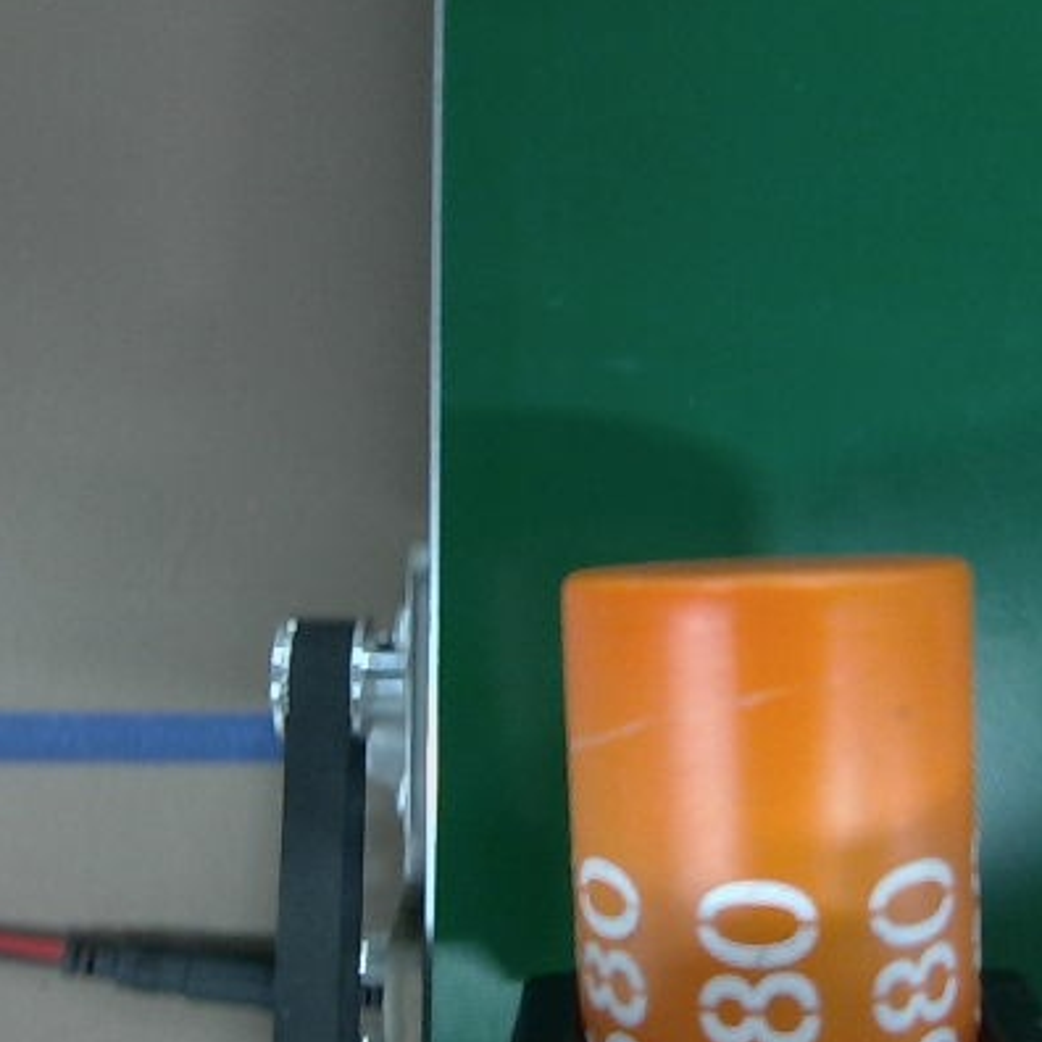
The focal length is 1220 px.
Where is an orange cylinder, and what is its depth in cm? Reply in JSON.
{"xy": [769, 711], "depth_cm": 10.9}
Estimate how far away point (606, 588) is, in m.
0.12
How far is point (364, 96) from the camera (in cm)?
23.0
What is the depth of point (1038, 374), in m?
0.18
